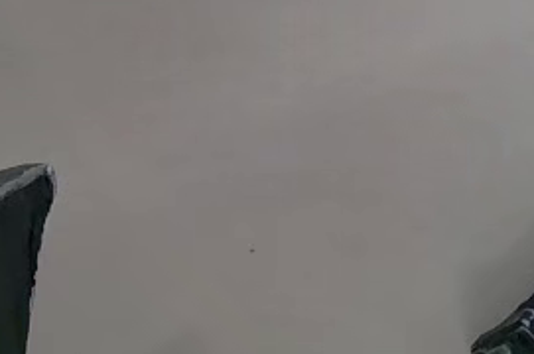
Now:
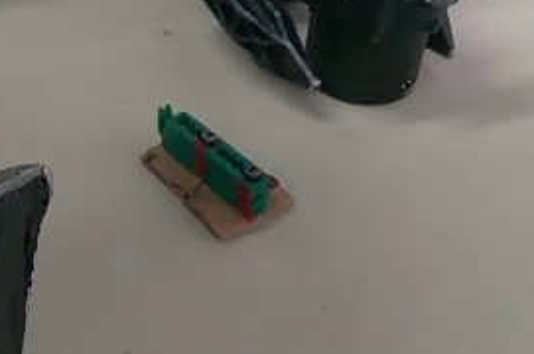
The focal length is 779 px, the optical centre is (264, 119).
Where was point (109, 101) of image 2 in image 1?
out of view
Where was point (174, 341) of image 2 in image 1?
out of view
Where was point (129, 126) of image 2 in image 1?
out of view
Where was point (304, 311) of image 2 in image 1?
out of view
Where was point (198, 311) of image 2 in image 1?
out of view
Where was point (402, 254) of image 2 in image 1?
out of view
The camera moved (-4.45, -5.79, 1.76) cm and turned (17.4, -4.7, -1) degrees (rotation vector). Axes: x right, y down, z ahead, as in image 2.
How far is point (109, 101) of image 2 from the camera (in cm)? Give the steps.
Same point in image 1: out of view, so can't triangulate
Depth ~ 28.7 cm
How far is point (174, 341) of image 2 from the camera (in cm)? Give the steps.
Same point in image 1: out of view, so can't triangulate
Depth ~ 20.7 cm
